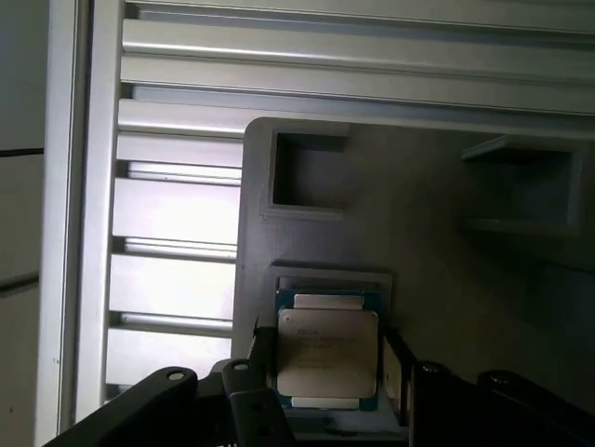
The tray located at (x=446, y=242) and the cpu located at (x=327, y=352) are 8.0 centimetres apart.
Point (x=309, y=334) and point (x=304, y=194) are 6.6 centimetres apart.
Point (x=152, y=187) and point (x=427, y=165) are 13.9 centimetres apart.
